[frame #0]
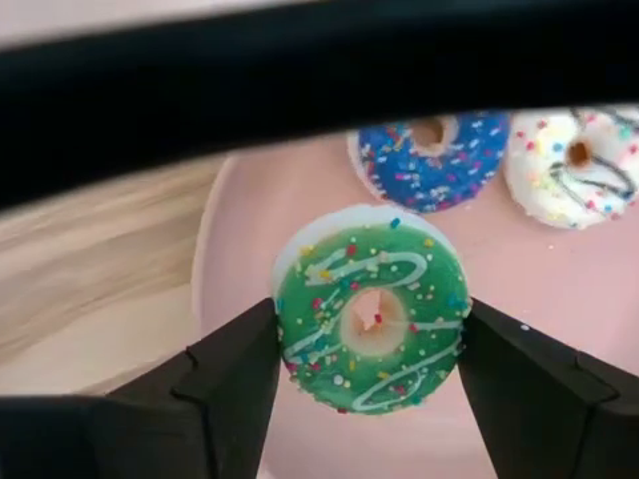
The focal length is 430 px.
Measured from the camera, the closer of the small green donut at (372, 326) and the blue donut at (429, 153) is the small green donut.
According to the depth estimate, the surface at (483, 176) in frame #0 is 150 mm from the camera.
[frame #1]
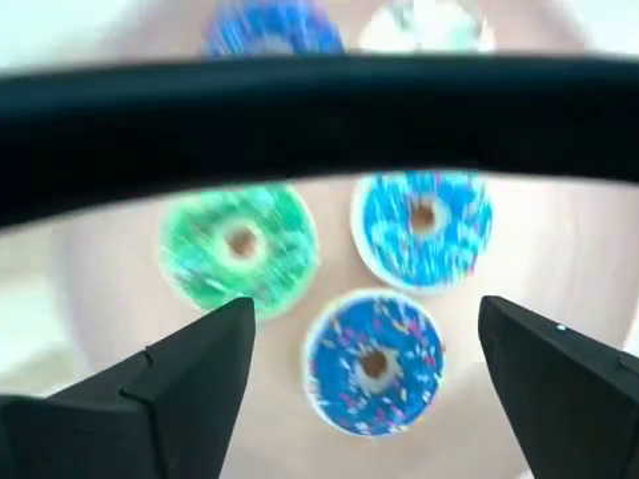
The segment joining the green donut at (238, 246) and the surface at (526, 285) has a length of 115 mm.
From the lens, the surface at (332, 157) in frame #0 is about 151 mm away.
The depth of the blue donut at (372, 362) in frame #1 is 160 mm.
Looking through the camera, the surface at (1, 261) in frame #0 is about 175 mm away.
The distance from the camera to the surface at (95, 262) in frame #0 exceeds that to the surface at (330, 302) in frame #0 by 81 mm.
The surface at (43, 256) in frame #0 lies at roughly 175 mm from the camera.
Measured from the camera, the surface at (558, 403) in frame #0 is 63 mm away.
